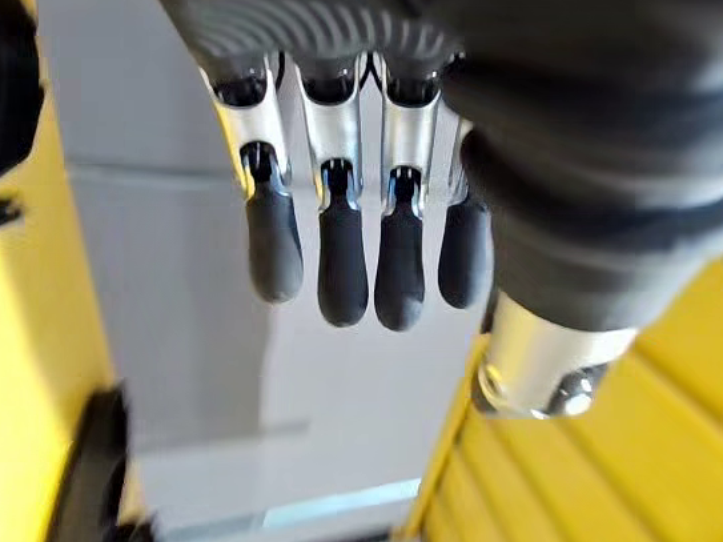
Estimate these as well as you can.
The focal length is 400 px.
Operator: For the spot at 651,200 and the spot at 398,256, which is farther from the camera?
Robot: The spot at 398,256.
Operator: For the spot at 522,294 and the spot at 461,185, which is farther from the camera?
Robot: The spot at 461,185.
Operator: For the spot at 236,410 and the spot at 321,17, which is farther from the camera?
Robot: The spot at 236,410.
